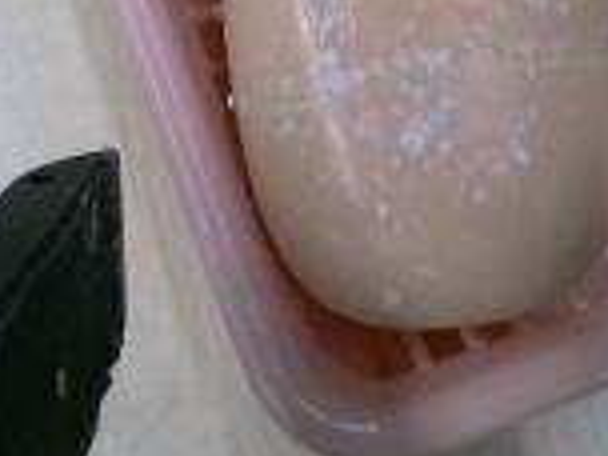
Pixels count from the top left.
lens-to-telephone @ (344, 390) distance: not visible
